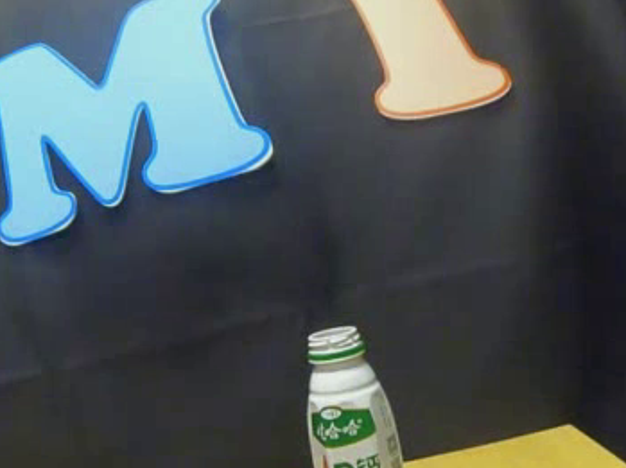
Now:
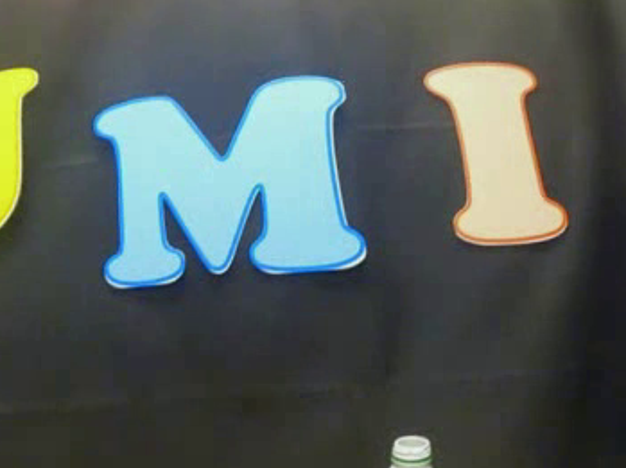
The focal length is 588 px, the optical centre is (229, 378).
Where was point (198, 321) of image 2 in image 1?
[103, 267]
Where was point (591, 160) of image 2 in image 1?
[522, 23]
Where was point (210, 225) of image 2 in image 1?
[97, 155]
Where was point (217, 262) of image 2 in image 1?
[110, 193]
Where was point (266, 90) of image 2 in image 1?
[137, 11]
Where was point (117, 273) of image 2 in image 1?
[9, 230]
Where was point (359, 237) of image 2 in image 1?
[262, 132]
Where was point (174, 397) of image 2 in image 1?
[89, 357]
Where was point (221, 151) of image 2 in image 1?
[98, 80]
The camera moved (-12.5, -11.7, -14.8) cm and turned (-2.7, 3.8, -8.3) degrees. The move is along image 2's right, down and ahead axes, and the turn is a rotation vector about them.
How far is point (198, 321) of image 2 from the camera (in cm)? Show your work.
In image 1: (103, 267)
Lens distortion: too large to triangulate
Depth by eye ~ 78.8 cm
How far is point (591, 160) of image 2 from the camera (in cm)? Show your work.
In image 1: (522, 23)
Lens distortion: too large to triangulate
Depth by eye ~ 67.7 cm
